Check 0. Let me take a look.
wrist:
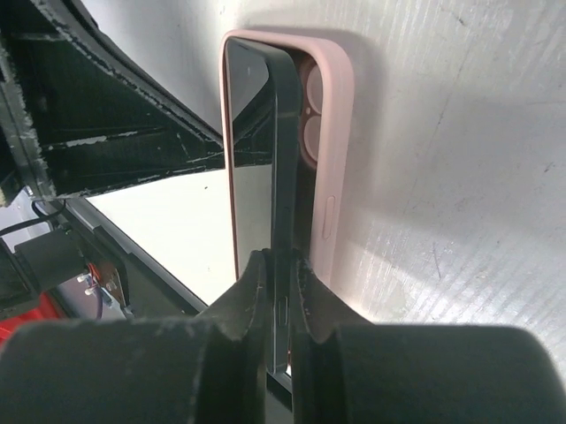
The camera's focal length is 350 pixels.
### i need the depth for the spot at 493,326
The camera is 1.3 inches from the spot at 493,326.

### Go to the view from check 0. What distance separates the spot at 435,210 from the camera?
Somewhere near 4.9 inches.

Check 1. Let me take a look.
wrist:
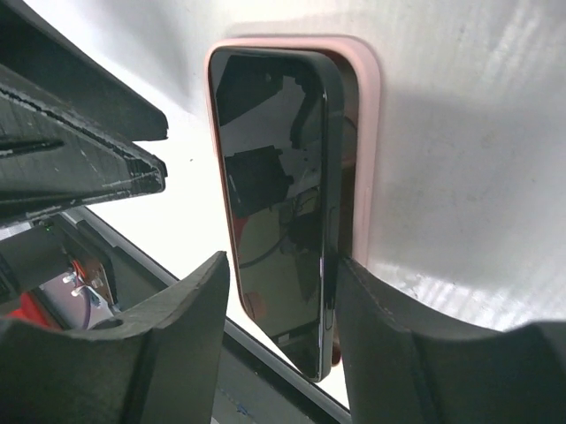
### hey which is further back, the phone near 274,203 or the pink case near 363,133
The phone is further away.

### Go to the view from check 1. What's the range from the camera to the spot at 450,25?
Estimated at 3.7 inches.

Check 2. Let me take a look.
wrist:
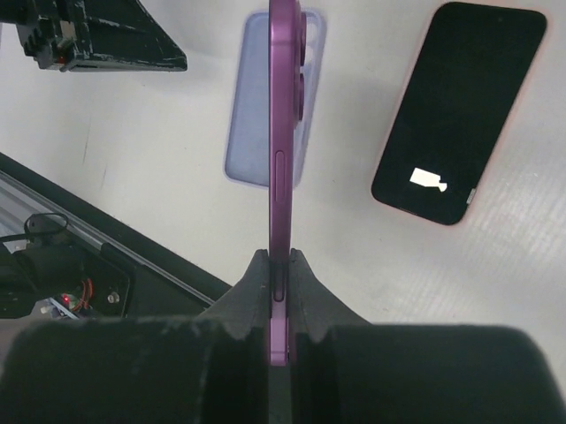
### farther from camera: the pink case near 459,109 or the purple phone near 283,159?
Farther: the pink case

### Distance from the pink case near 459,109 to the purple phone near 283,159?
Around 7.3 inches, point to point.

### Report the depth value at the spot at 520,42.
It's roughly 8.6 inches from the lens.

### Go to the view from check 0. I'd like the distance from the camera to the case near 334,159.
It's roughly 5.0 inches from the lens.

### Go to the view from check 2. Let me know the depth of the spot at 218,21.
12.7 inches, roughly.

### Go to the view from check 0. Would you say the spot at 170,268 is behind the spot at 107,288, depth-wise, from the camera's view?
nope

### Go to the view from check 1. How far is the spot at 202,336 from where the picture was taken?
Close to 3.9 inches.

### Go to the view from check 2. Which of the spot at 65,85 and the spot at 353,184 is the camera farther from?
The spot at 65,85 is farther.

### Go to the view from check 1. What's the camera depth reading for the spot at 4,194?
The spot at 4,194 sits about 4.4 inches away.

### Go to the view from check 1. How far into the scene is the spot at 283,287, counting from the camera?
Depth: 6.0 inches.

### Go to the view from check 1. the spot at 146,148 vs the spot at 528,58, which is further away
I think the spot at 146,148.

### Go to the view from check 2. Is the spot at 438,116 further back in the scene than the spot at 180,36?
nope

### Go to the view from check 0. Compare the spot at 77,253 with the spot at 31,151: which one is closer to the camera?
Pretty sure it's the spot at 31,151.

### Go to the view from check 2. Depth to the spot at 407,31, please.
The camera is 10.0 inches from the spot at 407,31.

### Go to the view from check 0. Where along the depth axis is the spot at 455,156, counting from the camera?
Depth: 4.5 inches.

